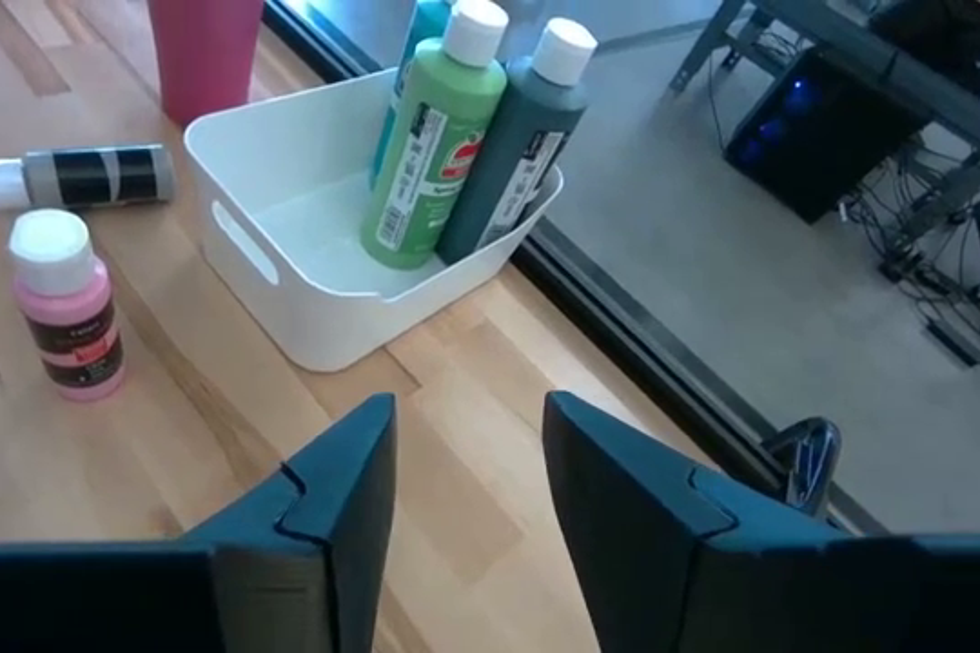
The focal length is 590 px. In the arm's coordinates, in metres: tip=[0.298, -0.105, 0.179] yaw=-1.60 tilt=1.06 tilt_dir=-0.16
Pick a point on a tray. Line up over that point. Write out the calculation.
Tray: pixel (303, 289)
Spot straight below the gripper: (348, 638)
Gap right in the image ≈ -0.042 m
Gap up in the image ≈ 0.127 m
Image right, in the arm's axes = (cos(yaw), sin(yaw)) = (cos(-1.60), sin(-1.60)) = (-0.029, -1.000)
Image up, in the arm's axes = (-sin(yaw), cos(yaw)) = (1.000, -0.029)
Move = gap right × image right + gap up × image up = -0.042 × (-0.029, -1.000) + 0.127 × (1.000, -0.029) = (0.128, 0.038) m
Goal = tip + move = (0.298, -0.105) + (0.128, 0.038) = (0.426, -0.067) m
Length of the move = √(0.128² + 0.038²) = 0.134 m
Lined up to begin with (within 0.02 m)? 0.134 ≥ 0.02, so no
